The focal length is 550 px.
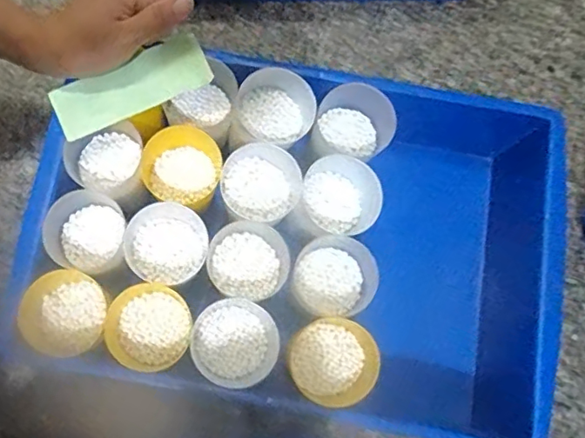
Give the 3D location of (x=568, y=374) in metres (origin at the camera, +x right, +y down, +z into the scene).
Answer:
(0.246, 0.141, 0.536)

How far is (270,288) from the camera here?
0.453 metres

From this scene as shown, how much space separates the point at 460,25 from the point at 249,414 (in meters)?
0.443

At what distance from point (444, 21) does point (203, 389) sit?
1.455 ft

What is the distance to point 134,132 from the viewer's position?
43.5 cm

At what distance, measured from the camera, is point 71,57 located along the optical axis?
377 millimetres

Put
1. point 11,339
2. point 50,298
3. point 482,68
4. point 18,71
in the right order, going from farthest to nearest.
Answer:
1. point 482,68
2. point 18,71
3. point 11,339
4. point 50,298

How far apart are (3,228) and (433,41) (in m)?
0.468

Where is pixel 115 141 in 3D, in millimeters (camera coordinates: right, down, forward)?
(-150, -66, 449)

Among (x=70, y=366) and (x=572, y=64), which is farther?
(x=572, y=64)

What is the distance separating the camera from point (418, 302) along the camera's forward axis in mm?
543

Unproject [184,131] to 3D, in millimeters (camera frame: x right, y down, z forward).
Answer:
(-88, -71, 437)

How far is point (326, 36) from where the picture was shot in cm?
57.4

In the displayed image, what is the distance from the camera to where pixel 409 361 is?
53.5 cm

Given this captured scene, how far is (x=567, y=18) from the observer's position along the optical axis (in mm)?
615

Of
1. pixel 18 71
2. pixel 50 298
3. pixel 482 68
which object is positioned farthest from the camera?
pixel 482 68

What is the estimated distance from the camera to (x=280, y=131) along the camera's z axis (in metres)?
0.465

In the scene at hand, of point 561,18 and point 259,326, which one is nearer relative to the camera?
point 259,326

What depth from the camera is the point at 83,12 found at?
1.232 feet

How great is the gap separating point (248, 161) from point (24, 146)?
235 mm

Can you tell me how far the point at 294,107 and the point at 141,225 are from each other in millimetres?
163

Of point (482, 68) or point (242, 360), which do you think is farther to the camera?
point (482, 68)

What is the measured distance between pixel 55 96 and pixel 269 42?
236mm
